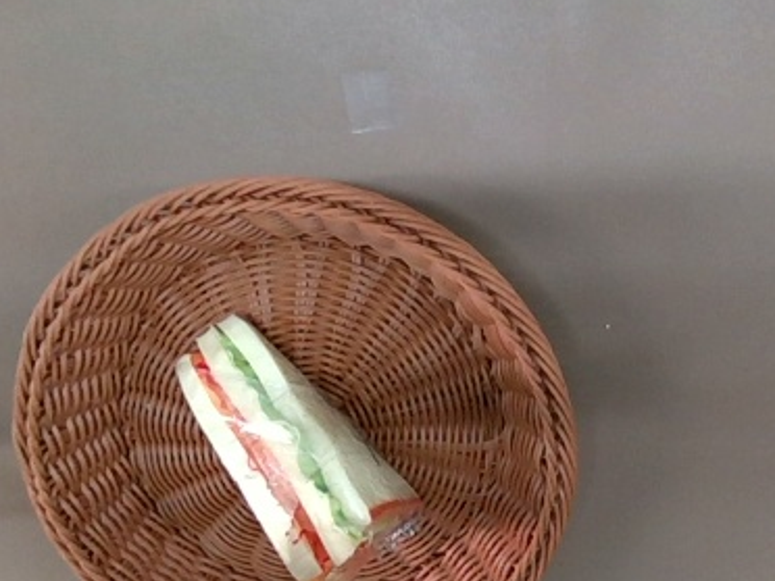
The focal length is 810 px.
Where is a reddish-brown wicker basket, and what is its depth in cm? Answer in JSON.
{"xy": [486, 355], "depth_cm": 44.5}
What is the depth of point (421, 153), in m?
0.430
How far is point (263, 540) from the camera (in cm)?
48.5
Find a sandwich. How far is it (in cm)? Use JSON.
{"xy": [294, 452], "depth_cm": 38.2}
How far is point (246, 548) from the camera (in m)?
0.489
